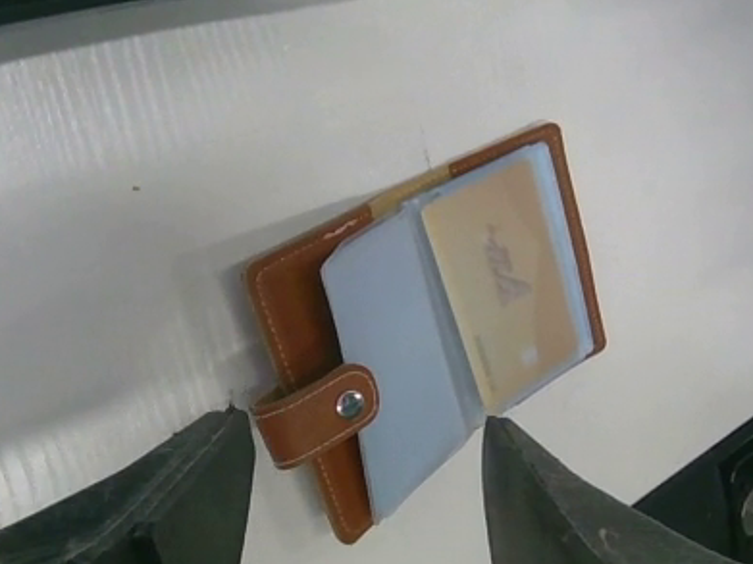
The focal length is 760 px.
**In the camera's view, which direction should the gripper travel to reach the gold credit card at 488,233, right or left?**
Right

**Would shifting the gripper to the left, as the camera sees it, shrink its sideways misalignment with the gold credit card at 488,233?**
No

